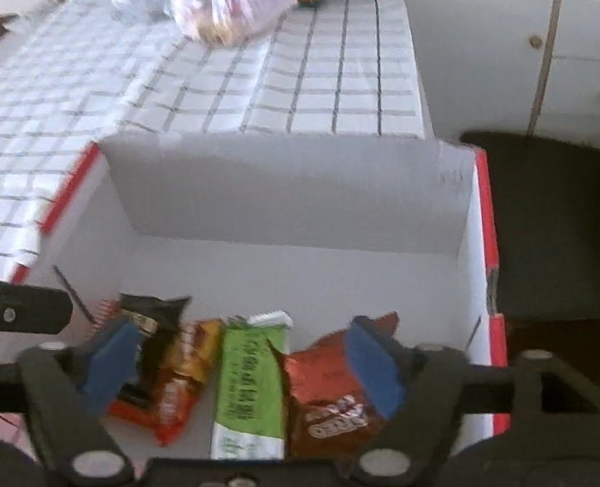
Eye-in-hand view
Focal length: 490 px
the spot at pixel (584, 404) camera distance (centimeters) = 7.3
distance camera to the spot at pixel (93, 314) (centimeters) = 34.3
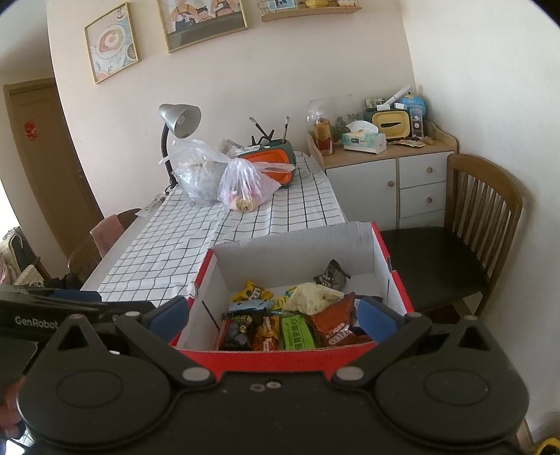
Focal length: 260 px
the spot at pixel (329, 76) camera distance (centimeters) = 100.5
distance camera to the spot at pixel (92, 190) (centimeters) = 126.4
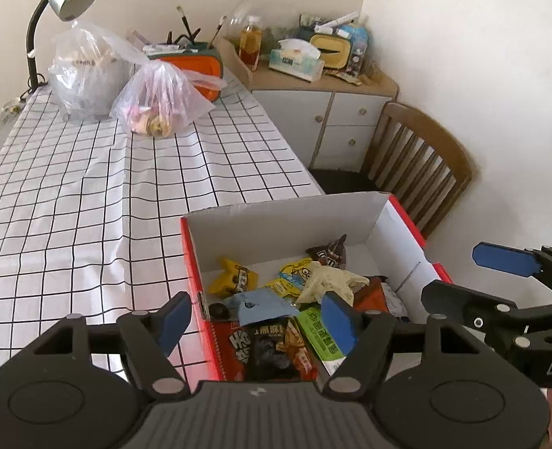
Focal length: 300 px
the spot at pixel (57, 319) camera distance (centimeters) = 28.7
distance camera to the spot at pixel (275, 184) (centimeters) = 53.4
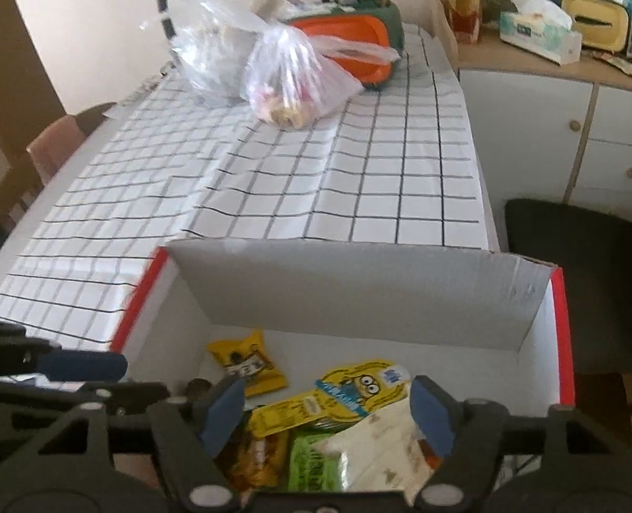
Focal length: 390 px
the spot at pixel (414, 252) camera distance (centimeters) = 23.3
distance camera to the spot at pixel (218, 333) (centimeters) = 34.7
